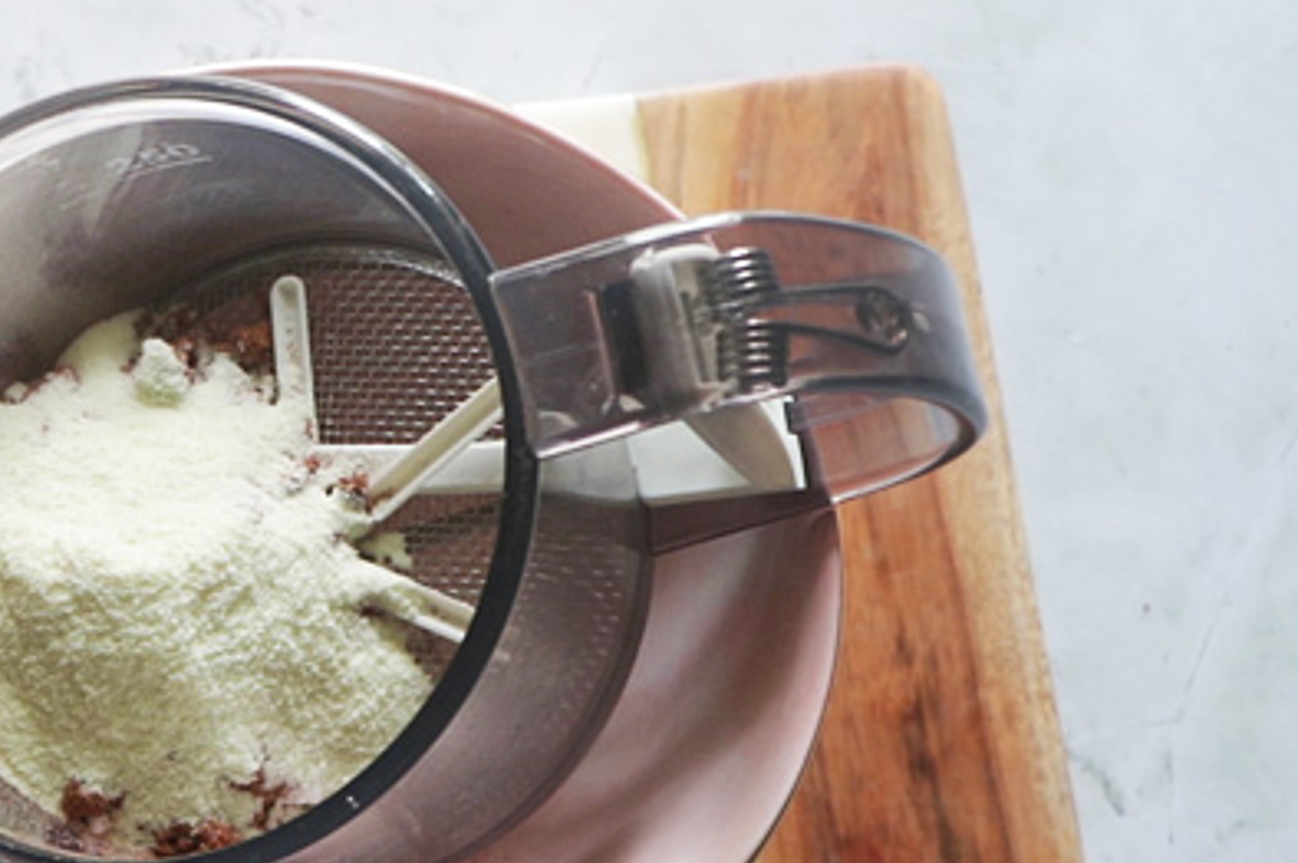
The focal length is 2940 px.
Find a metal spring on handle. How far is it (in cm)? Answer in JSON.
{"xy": [739, 321], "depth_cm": 37.5}
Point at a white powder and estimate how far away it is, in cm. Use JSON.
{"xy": [156, 594], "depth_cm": 40.6}
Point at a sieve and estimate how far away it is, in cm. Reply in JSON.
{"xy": [377, 393], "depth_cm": 44.4}
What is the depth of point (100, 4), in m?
0.518
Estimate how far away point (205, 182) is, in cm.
44.1
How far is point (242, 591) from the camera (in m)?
0.409
